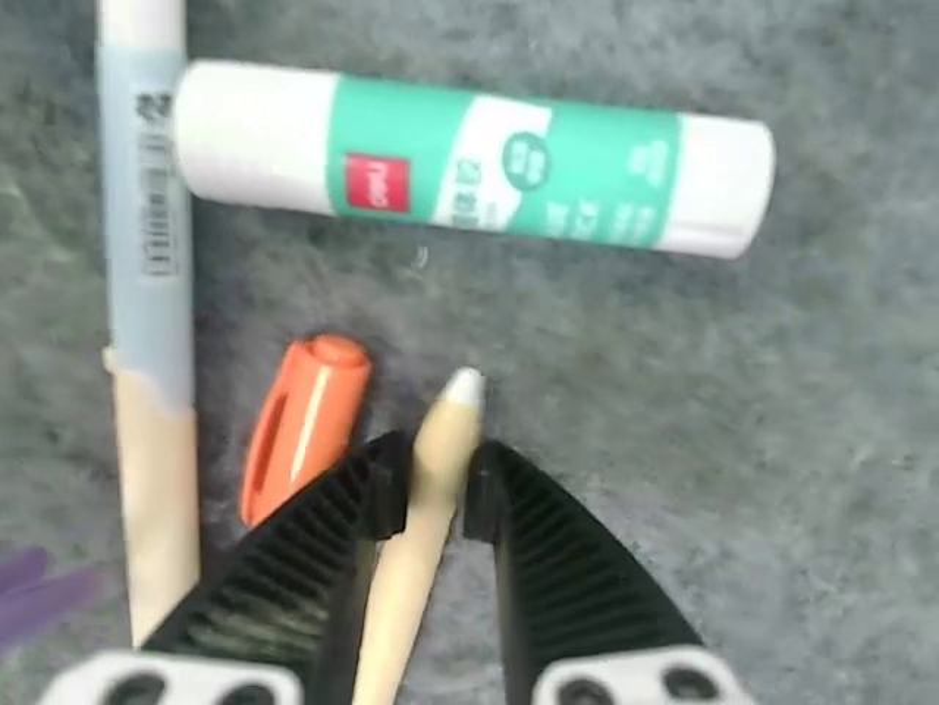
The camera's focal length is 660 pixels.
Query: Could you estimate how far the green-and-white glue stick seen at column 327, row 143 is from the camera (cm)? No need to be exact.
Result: 9 centimetres
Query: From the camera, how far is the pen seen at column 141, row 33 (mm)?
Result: 96 millimetres
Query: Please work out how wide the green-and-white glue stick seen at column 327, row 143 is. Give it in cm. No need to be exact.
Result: 2 centimetres
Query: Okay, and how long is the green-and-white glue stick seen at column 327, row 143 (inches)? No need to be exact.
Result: 3 inches
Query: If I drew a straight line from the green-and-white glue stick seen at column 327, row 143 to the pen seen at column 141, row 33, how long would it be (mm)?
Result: 34 millimetres
